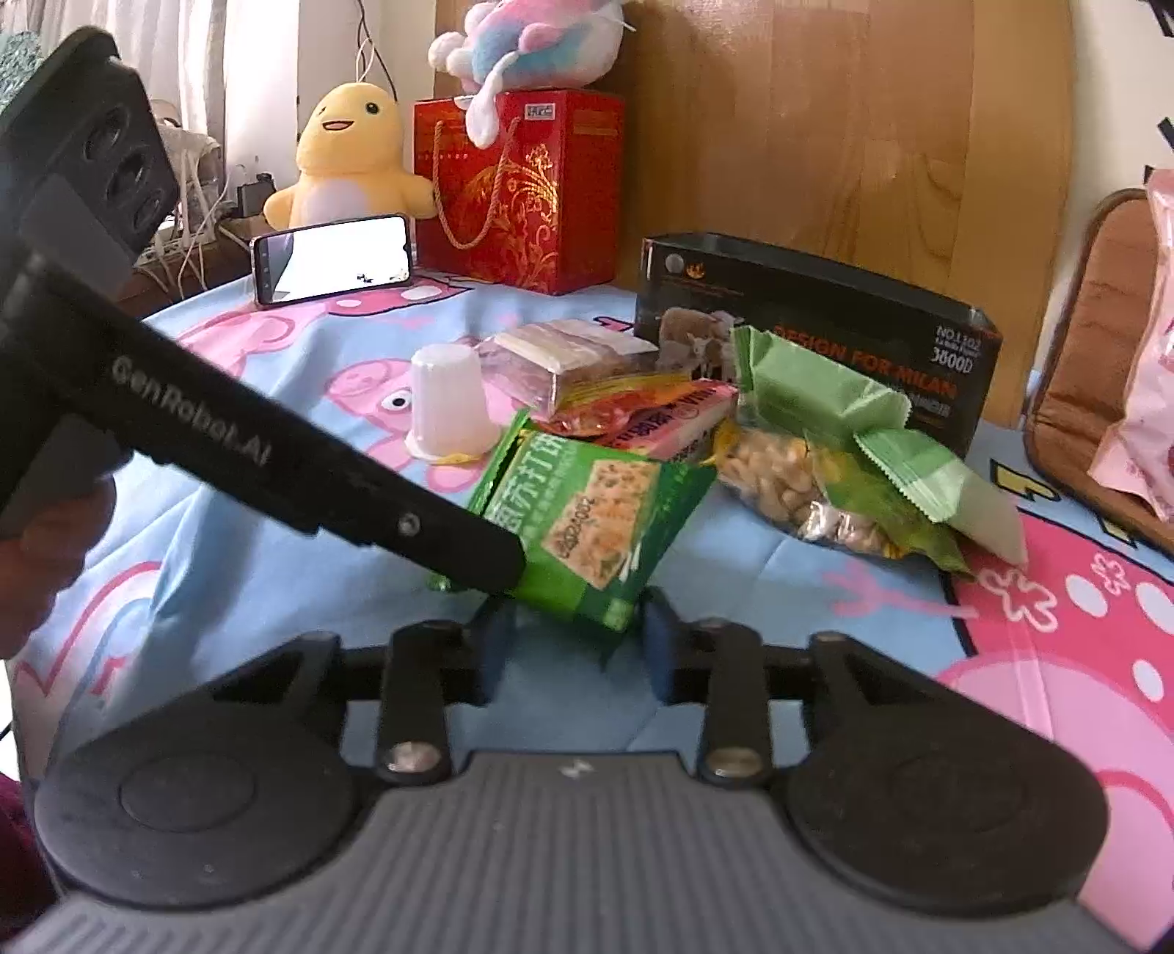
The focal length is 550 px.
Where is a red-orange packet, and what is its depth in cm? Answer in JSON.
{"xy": [594, 414], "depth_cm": 22.2}
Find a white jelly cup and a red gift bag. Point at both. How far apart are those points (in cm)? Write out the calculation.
White jelly cup: at (448, 408), depth ≈ 23.1 cm
Red gift bag: at (522, 191), depth ≈ 45.4 cm
Gap across the image ≈ 23.0 cm
Depth gap = 45.4 - 23.1 = 22.3 cm
Distance = √(gap across the image² + depth gap²) = √(23.0² + 22.3²) = 32.0 cm
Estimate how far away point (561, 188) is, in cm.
43.4
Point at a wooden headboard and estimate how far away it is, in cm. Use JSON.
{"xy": [844, 133], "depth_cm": 34.6}
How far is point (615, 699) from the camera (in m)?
0.143
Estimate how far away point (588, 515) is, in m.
0.149
